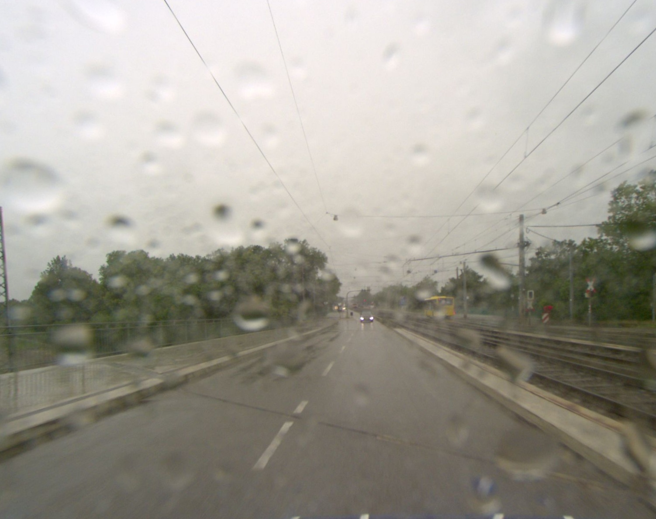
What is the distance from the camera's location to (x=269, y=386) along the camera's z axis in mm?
9071

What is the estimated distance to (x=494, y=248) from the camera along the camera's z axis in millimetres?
38629

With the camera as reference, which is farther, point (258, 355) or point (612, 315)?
point (612, 315)

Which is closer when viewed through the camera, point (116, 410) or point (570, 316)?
point (116, 410)

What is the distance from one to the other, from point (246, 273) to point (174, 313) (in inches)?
392

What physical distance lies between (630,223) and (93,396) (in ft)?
143

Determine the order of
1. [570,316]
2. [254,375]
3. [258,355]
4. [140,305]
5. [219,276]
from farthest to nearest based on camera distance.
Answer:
[140,305] → [219,276] → [570,316] → [258,355] → [254,375]

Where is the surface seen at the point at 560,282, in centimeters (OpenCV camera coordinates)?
(2712, 256, 4380)

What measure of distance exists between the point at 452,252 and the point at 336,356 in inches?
1163

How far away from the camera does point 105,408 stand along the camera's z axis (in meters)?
6.98

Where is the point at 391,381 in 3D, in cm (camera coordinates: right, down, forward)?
(148, 276, 861)

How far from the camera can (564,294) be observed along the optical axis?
4257 cm

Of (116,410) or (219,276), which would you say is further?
(219,276)

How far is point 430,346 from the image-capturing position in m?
14.9

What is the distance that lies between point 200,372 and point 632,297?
41.7m

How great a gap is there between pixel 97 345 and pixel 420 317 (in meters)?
46.6

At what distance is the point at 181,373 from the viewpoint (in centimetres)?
1044

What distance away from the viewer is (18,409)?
6939mm

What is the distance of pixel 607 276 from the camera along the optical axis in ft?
130

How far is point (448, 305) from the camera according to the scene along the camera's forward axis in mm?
54806

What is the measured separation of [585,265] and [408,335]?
29494 millimetres

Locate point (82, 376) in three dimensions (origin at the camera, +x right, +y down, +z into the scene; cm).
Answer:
(-621, 304, 1050)

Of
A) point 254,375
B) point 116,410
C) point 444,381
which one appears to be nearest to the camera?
point 116,410
